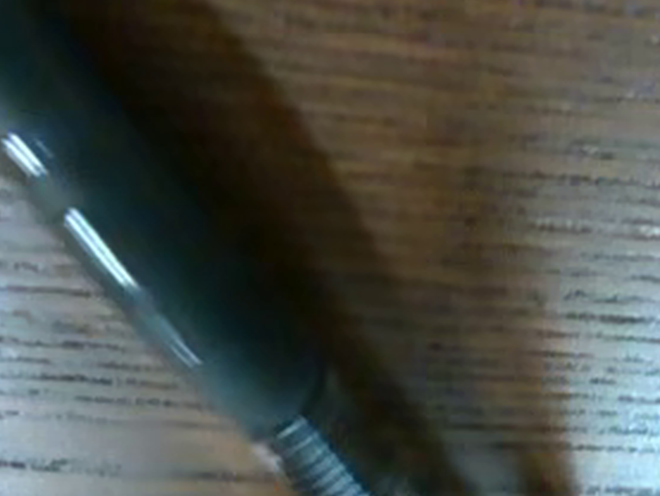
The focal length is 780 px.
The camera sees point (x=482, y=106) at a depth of 6.6 cm.
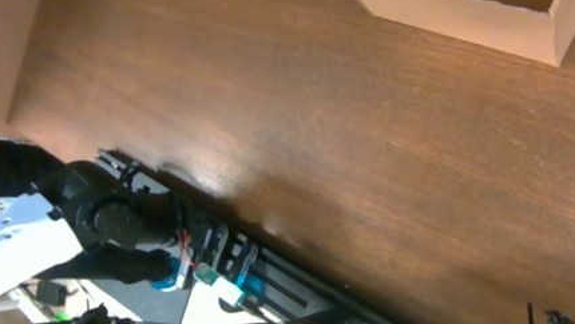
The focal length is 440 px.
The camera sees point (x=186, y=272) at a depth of 53.6 cm.
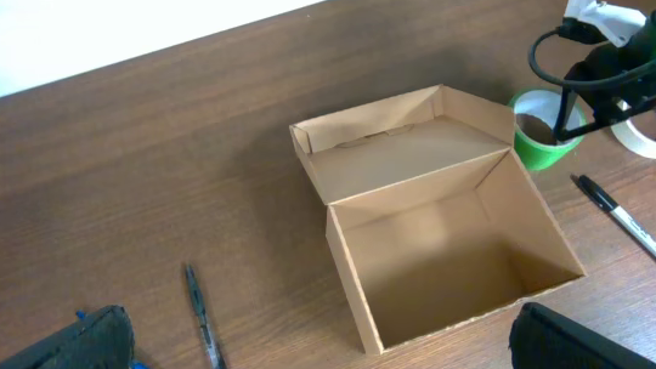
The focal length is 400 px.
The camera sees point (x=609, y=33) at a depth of 36.9 cm.
